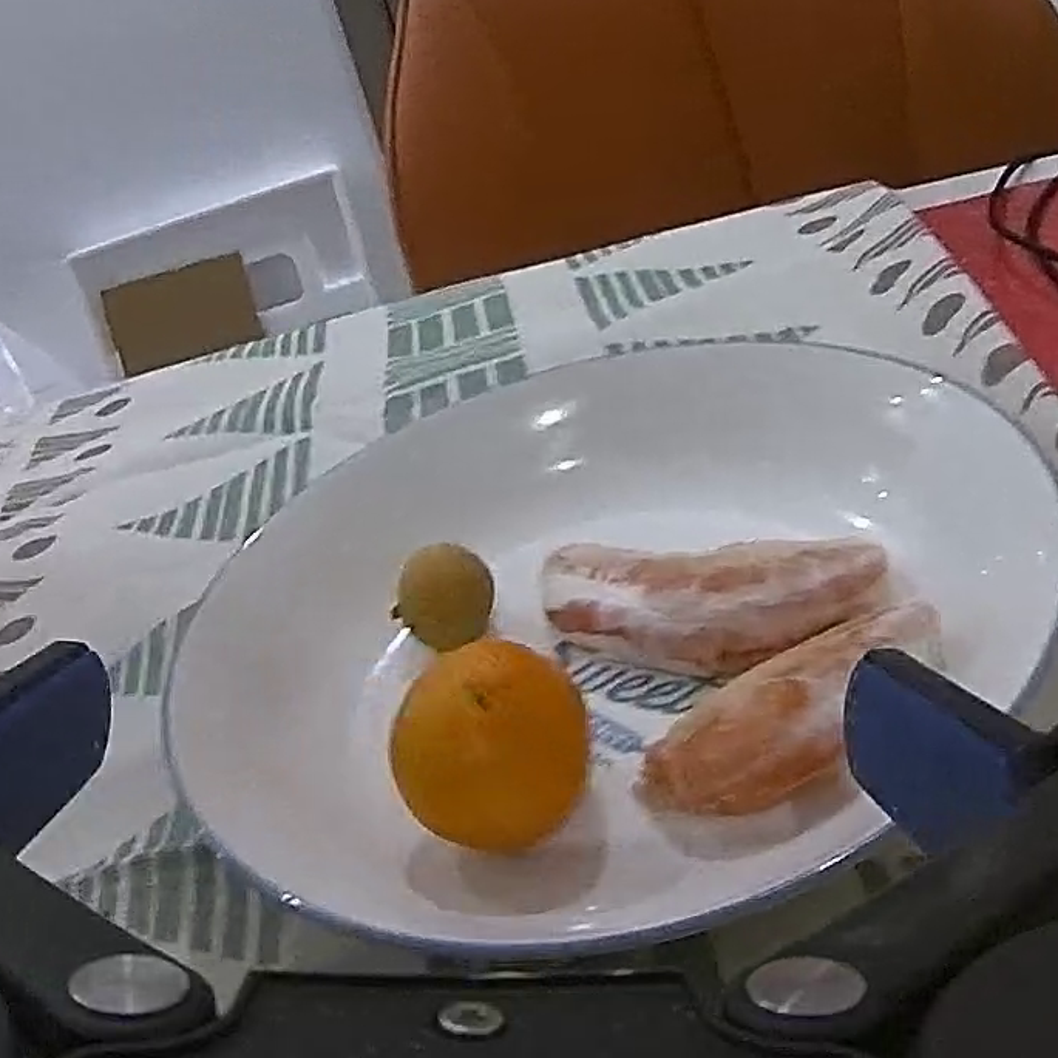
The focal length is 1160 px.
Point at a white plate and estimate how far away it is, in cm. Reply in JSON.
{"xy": [681, 448], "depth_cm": 31.7}
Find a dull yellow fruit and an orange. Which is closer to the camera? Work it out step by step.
Dull yellow fruit: pixel (440, 595), depth ≈ 27.7 cm
Orange: pixel (493, 734), depth ≈ 21.3 cm
Depths: 21.3 < 27.7
Closer: orange
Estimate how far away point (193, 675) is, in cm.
26.1
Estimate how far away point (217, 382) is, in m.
0.53
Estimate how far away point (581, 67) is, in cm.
73.6
